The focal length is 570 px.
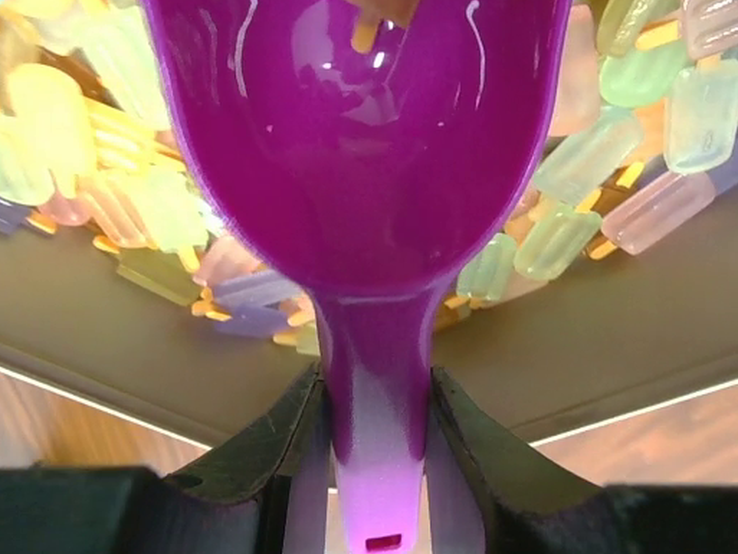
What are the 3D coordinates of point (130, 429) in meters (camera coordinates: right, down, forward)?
(-0.132, 0.084, 0.310)

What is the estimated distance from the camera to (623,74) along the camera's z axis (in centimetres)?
12.5

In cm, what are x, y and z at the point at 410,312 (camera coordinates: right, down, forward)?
(0.8, 0.7, 10.4)

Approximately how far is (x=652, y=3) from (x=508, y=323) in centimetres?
9.4

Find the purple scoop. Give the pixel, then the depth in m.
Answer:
(358,125), 0.102 m

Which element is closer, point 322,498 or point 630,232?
point 322,498

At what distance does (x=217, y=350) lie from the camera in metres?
0.18

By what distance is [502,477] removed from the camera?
77 millimetres

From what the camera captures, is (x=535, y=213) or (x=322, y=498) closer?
(x=322, y=498)

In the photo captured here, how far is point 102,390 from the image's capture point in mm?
150

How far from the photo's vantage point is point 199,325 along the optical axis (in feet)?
0.60

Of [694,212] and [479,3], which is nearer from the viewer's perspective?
[479,3]

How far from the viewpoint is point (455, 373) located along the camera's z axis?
17.7 centimetres

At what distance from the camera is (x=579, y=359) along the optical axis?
15.3cm

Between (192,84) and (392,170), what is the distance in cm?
3.6

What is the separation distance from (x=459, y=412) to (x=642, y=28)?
0.286 feet

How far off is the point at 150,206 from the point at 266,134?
74 millimetres

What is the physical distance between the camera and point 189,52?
0.08 m
